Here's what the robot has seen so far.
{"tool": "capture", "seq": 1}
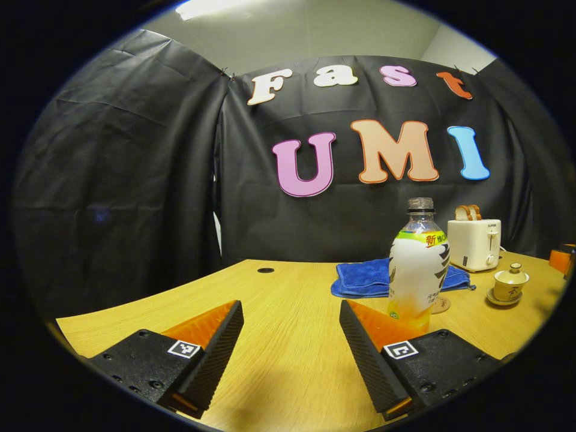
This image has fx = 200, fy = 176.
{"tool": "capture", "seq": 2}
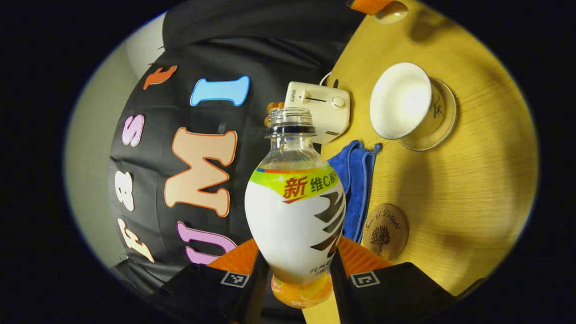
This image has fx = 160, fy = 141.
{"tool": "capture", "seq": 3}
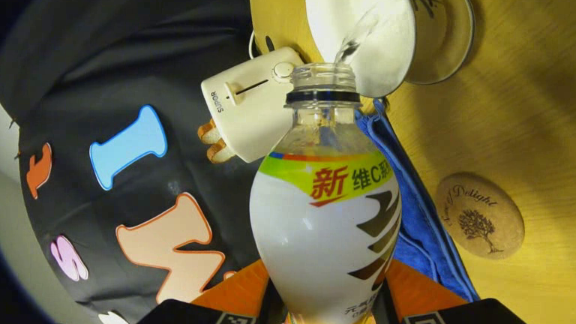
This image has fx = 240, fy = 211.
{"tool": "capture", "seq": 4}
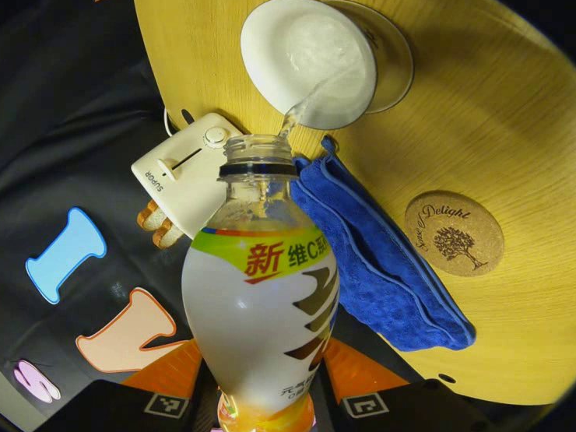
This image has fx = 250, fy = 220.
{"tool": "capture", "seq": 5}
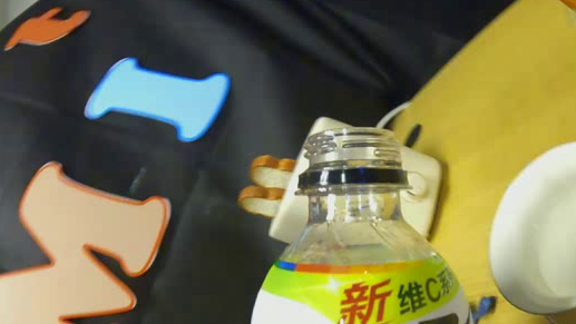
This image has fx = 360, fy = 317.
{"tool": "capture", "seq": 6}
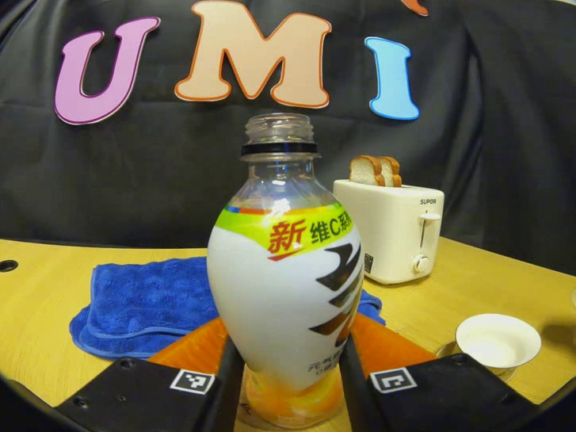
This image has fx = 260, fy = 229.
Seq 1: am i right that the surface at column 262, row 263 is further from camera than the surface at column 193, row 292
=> Yes
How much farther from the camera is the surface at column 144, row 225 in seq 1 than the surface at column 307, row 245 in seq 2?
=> 48.2 cm
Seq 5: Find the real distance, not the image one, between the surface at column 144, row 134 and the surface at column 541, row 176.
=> 72.3 cm
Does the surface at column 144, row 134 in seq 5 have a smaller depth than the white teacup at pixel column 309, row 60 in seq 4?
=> No
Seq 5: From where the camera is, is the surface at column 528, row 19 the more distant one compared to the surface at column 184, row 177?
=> No
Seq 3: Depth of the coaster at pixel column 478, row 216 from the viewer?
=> 14.7 cm
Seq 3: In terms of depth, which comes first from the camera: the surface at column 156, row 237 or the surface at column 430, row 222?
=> The surface at column 430, row 222
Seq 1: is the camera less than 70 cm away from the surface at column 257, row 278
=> Yes
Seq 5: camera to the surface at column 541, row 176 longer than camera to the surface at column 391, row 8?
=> No
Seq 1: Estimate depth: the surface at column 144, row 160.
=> 56.4 cm
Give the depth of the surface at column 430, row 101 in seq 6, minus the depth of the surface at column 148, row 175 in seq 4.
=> 39.4 cm
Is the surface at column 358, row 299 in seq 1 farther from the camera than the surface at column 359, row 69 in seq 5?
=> No
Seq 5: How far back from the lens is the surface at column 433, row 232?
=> 37.6 cm
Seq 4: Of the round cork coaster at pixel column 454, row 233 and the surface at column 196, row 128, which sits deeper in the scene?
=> The surface at column 196, row 128
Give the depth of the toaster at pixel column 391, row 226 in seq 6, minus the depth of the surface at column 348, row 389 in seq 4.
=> 31.6 cm
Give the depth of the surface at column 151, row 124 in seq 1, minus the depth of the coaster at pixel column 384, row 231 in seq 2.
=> 41.2 cm
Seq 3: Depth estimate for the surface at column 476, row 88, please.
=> 10.4 cm
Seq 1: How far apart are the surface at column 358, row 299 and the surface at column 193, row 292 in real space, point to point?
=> 36.7 cm
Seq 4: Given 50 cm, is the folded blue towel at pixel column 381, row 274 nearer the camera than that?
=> Yes
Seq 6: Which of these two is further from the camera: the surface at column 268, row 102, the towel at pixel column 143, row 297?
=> The surface at column 268, row 102
